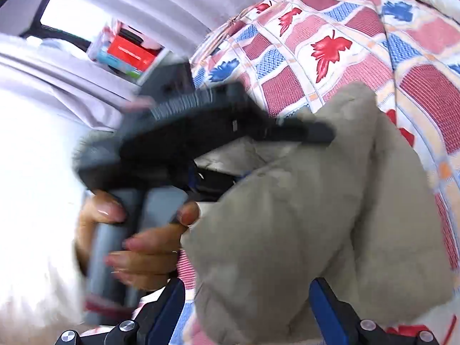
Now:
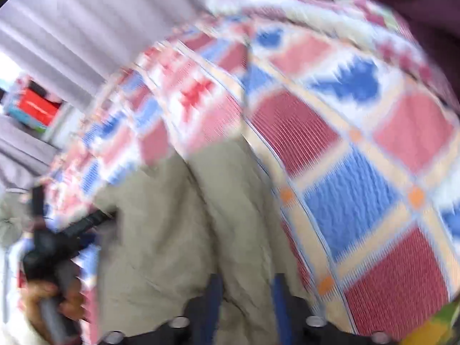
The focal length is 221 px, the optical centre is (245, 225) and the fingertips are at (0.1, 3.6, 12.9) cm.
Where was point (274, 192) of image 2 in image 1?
[434, 165]
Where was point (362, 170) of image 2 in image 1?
out of view
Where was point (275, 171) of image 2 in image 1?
[436, 144]
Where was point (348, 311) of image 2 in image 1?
out of view
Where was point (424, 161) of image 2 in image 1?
out of view
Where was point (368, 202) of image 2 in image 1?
out of view
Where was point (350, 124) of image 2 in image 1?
out of view
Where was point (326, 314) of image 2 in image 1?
out of view
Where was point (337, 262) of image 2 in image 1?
out of view
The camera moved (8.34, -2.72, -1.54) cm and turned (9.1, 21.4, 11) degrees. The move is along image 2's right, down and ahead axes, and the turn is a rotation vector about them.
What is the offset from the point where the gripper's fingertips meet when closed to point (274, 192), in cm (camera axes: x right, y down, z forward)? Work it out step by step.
Match in image 1: (434, 165)
Lens distortion: too large to triangulate
Depth ≈ 25.8 cm
Right of the camera = (x - centre x) * depth / focal length = (274 - 245) * 25.8 / 221 = 3.4 cm
Down from the camera = (y - centre y) * depth / focal length = (192 - 225) * 25.8 / 221 = -3.9 cm
Offset = (right, down, depth) - fingertips = (3.4, -3.9, 25.8) - (0.1, 3.6, 12.9) = (3.3, -7.5, 12.9) cm
Between the fingers? no
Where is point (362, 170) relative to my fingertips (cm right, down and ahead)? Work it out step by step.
Match in image 1: out of view, so can't triangulate
Depth ≈ 21.7 cm
Right of the camera ≈ 13.1 cm
Down from the camera ≈ -6.2 cm
Offset = (right, down, depth) - fingertips = (13.1, -6.2, 21.7) - (0.1, 3.6, 12.9) = (13.0, -9.8, 8.8) cm
Between the fingers? no
